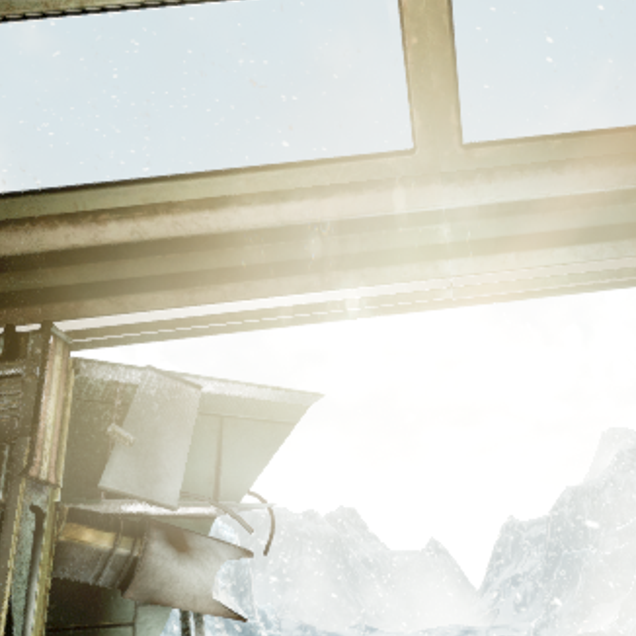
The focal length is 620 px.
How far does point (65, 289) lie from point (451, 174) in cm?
167

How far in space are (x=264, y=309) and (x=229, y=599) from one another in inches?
1888

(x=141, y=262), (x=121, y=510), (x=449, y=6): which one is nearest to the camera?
(x=449, y=6)

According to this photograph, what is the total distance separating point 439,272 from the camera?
2653mm

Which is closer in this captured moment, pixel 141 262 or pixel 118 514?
pixel 141 262

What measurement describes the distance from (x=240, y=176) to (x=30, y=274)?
3.19ft

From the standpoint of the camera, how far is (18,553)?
239cm

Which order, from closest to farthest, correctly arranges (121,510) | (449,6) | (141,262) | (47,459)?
(449,6), (47,459), (141,262), (121,510)

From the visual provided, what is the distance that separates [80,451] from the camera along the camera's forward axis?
3079mm

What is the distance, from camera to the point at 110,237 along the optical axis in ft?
9.12

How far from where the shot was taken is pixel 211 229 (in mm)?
2720

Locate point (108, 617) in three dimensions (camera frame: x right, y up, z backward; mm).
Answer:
(-877, -1307, -2839)

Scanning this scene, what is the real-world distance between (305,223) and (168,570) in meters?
1.62

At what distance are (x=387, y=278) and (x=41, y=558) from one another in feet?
5.82

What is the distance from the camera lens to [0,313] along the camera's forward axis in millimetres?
2938

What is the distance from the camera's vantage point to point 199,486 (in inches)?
128

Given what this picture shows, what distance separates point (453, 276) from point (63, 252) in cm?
160

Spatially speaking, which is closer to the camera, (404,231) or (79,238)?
(404,231)

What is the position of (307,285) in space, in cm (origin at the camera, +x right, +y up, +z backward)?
(-2, 13, -274)

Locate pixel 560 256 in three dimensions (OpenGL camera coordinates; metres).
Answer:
(1.05, 0.27, -2.57)

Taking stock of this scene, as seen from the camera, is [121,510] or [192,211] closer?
[192,211]

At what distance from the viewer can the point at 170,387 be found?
321 cm

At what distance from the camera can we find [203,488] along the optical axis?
3252 mm
